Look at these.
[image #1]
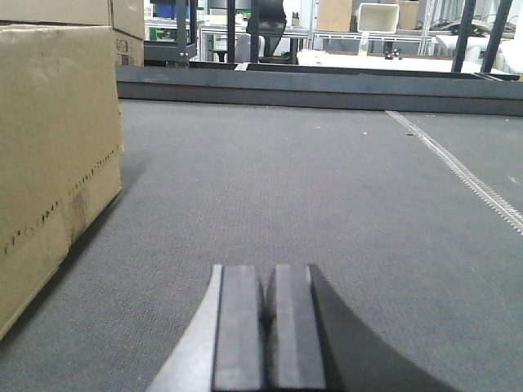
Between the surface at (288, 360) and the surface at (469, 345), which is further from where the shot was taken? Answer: The surface at (469, 345)
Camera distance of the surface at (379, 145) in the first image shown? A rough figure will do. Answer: 72 cm
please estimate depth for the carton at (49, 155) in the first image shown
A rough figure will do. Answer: 33 cm
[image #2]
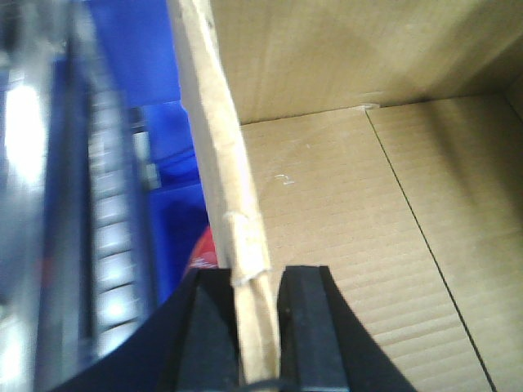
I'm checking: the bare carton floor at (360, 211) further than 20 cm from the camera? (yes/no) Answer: Yes
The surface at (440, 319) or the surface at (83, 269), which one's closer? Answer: The surface at (440, 319)
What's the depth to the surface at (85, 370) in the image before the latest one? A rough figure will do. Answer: 27 cm
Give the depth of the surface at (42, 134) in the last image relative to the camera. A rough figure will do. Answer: 45 cm
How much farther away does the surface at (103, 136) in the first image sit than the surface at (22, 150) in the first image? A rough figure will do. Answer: 15 cm
